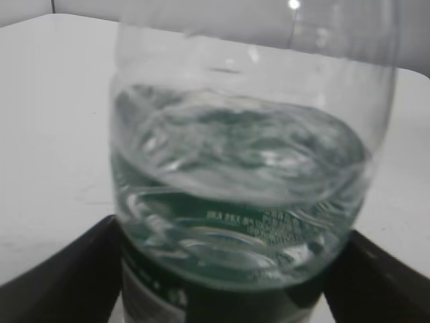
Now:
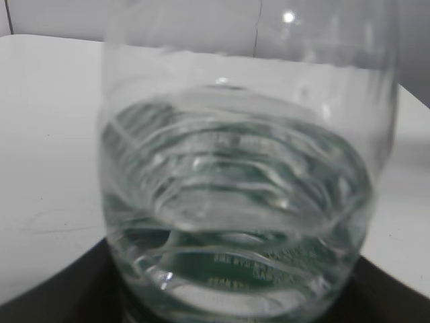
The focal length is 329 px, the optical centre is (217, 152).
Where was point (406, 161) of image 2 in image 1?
out of view
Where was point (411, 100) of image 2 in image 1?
out of view
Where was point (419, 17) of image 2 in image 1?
out of view
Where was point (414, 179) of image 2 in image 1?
out of view
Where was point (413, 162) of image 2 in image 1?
out of view
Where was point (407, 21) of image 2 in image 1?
out of view
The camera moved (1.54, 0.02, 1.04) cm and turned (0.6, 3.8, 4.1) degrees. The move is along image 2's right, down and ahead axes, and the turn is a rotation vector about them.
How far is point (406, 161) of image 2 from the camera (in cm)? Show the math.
In image 1: out of view, so can't triangulate
Depth ~ 29.4 cm
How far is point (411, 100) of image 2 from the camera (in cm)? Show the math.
In image 1: out of view, so can't triangulate
Depth ~ 43.0 cm
